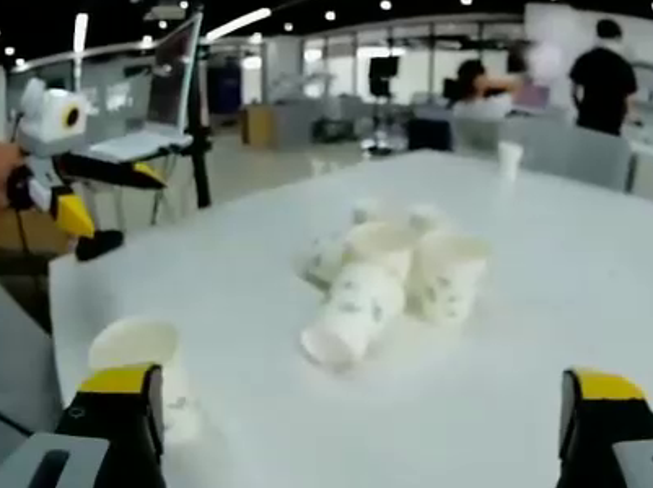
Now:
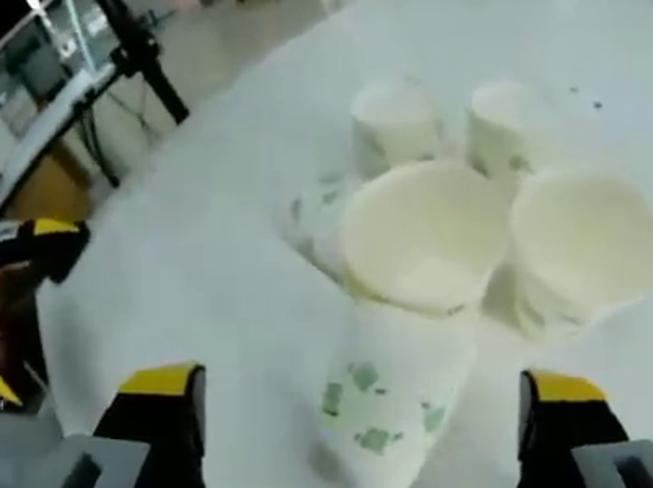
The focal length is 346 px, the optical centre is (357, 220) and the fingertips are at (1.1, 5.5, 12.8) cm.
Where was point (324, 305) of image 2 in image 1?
[312, 301]
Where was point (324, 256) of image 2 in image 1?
[326, 263]
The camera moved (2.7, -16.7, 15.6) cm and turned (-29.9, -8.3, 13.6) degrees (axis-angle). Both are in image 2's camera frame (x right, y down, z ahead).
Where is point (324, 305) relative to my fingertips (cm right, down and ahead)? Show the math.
Match in image 1: (312, 301)
Lens distortion: small
With the camera's turn undone = (312, 301) rotated by (29.9, 8.3, -13.6) degrees = (361, 120)
Shift in y = 120 - 305 = -185 px
Pixels from centre = 120 - 220 = -100 px
Depth = (focal length · move down - pixels from centre · move ahead) / shift = (346 · (-16.7) - (-100) · 15.6) / (-185) = (-5778.2 - (-1560)) / (-185) = -4218.2 / (-185) = 22.8 cm
Right of the camera = (x - centre x) · depth / focal length = (324 - 357) · 22.8 / 346 = -2.2 cm
Down from the camera = (y - centre y) · depth / focal length = (305 - 220) · 22.8 / 346 = 5.6 cm
From the fingertips = (right, down, depth) - fingertips = (-2.2, 5.6, 22.8) - (1.1, 5.5, 12.8) = (-3.3, 0.1, 10.0) cm
Would closing now pinch that exact spot? no
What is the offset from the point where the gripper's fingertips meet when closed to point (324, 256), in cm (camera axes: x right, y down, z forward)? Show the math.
Match in image 1: (326, 263)
Lens distortion: small
With the camera's turn undone = (326, 263) rotated by (29.9, 8.3, -13.6) degrees = (365, 77)
Shift in y = 77 - 256 = -179 px
Pixels from centre = 77 - 220 = -143 px
Depth = (focal length · move down - pixels from centre · move ahead) / shift = (346 · (-16.7) - (-143) · 15.6) / (-179) = (-5778.2 - (-2230.8)) / (-179) = -3547.4 / (-179) = 19.8 cm
Right of the camera = (x - centre x) · depth / focal length = (324 - 357) · 19.8 / 346 = -1.9 cm
Down from the camera = (y - centre y) · depth / focal length = (256 - 220) · 19.8 / 346 = 2.1 cm
From the fingertips = (right, down, depth) - fingertips = (-1.9, 2.1, 19.8) - (1.1, 5.5, 12.8) = (-3.0, -3.4, 7.0) cm
Would closing now pinch that exact spot? no
